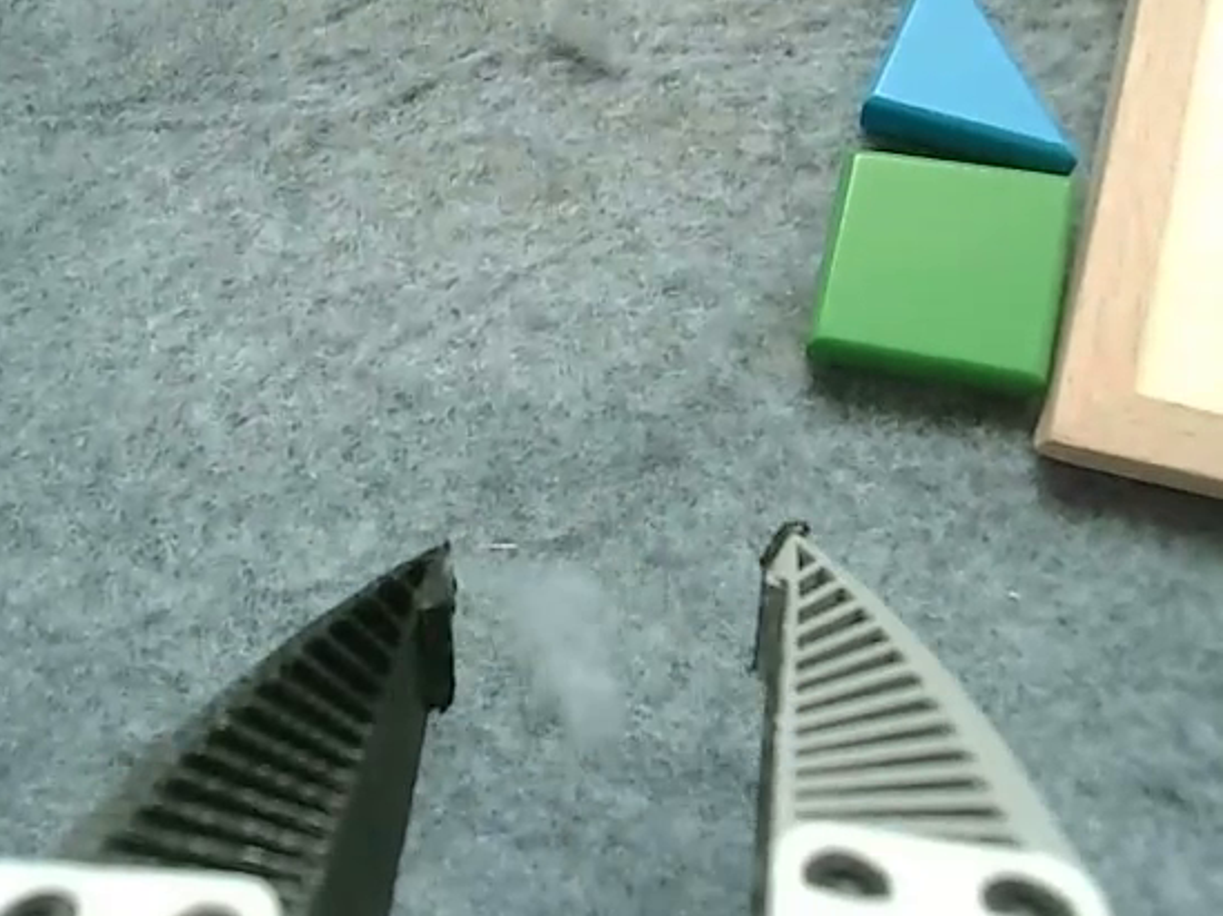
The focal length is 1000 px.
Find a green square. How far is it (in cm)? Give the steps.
Position in the image: (947, 255)
Opposite edges: (926, 374), (959, 163)
Apparent span = √((959 − 926)² + (374 − 163)²) = 214 px
True span ≈ 3.5 cm
Depth = focal length × true span ÷ apparent span = 1000 × 3.5 ÷ 214 = 16.4 cm
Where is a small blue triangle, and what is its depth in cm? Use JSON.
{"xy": [952, 94], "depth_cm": 16.4}
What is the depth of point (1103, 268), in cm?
15.1
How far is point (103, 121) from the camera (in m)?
0.213
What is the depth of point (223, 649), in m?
0.173
